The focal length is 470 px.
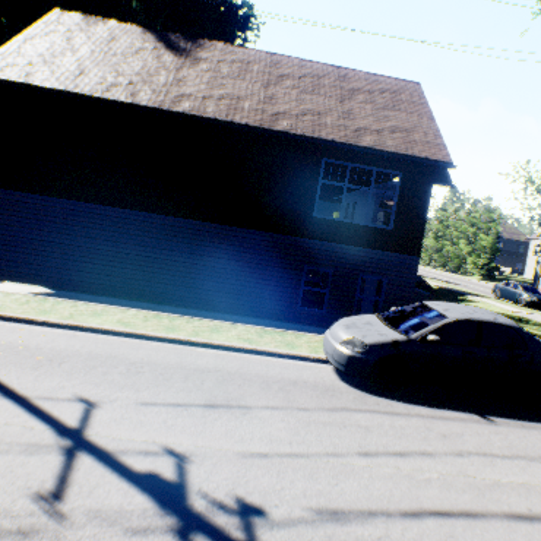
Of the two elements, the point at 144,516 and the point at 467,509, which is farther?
the point at 467,509

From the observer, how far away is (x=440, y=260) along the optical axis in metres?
76.3

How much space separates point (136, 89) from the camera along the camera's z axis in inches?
634

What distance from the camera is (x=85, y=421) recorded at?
5.87 m

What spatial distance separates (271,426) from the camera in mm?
6508

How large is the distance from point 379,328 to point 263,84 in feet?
41.1

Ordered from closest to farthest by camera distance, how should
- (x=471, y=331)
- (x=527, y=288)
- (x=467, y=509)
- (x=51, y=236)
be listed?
1. (x=467, y=509)
2. (x=471, y=331)
3. (x=51, y=236)
4. (x=527, y=288)

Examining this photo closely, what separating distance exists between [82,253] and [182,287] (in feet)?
11.4

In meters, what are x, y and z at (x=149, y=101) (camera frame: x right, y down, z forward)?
(-3.99, -5.66, 15.68)

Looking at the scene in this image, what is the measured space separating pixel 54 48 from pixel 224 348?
1402 centimetres

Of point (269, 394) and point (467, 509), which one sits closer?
point (467, 509)

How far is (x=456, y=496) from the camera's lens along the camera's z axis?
5.34m

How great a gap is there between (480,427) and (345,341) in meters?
2.73

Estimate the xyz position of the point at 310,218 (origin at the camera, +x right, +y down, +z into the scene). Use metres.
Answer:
(1.44, -1.84, 16.31)

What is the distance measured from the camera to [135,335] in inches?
390

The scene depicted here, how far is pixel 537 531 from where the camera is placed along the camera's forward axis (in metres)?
4.85

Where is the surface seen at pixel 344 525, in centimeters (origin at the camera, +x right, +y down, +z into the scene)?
(72, 243, 452)

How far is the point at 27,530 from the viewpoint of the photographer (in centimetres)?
391

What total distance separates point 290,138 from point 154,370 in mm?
10092

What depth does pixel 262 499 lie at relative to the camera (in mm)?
4769

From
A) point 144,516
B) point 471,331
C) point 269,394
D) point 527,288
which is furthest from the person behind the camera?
point 527,288

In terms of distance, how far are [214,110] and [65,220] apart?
6207mm

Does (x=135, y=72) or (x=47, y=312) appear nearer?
(x=47, y=312)
